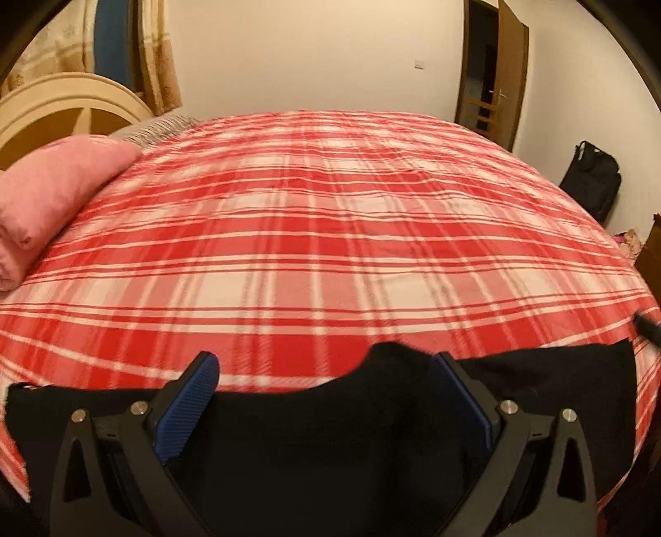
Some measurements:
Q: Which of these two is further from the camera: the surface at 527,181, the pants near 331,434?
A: the surface at 527,181
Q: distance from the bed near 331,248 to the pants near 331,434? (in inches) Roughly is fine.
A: around 7 in
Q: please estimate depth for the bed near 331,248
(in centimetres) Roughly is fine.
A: around 26 cm
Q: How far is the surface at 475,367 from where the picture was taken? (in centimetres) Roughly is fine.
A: around 14 cm
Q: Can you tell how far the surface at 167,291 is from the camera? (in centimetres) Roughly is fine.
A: around 20 cm
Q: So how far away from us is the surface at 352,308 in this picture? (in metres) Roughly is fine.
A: around 0.20 m
